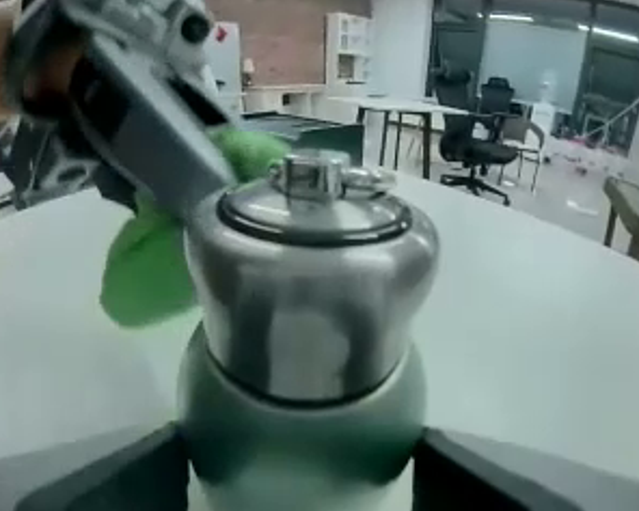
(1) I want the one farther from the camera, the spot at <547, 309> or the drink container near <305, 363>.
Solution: spot at <547, 309>
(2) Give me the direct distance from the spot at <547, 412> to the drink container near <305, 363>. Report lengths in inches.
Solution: 7.8
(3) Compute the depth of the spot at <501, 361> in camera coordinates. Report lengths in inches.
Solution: 8.2
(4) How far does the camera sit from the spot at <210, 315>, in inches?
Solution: 2.5
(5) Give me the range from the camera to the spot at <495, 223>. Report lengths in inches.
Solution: 15.8
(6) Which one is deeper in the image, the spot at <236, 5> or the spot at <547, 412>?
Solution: spot at <236, 5>
